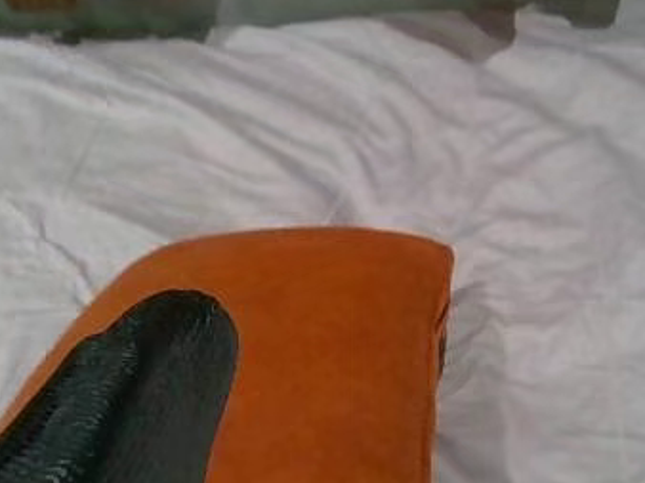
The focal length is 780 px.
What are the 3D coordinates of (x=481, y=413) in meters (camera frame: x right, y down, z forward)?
(0.092, 0.100, 0.434)

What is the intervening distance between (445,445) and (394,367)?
0.272ft

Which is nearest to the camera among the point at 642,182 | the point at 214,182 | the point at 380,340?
the point at 380,340

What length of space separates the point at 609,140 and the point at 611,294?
20.0cm

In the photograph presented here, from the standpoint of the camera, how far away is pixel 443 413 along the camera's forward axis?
44.1 centimetres

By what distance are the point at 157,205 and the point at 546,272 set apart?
340 millimetres

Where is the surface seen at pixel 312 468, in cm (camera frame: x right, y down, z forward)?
(-0.4, 8.6, 28.9)

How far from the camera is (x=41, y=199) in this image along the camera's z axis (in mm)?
720

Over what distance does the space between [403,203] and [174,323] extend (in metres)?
0.554

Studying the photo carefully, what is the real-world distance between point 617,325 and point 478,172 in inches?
8.57

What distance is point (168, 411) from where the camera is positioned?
0.080 meters

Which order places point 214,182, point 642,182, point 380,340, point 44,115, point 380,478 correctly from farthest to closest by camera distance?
point 44,115 → point 214,182 → point 642,182 → point 380,340 → point 380,478

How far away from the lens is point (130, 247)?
63.8 cm

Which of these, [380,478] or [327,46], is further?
[327,46]

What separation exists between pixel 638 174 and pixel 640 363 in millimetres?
211

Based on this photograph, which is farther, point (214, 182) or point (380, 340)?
point (214, 182)

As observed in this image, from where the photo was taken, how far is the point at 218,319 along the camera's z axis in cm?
10.1

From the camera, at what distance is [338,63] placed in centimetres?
84.6

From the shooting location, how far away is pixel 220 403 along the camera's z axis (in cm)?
10.1

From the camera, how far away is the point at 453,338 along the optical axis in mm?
493

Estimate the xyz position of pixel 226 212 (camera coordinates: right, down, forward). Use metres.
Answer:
(-0.079, -0.023, 0.660)

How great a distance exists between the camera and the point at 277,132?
0.755 metres

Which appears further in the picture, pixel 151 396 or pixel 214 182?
pixel 214 182
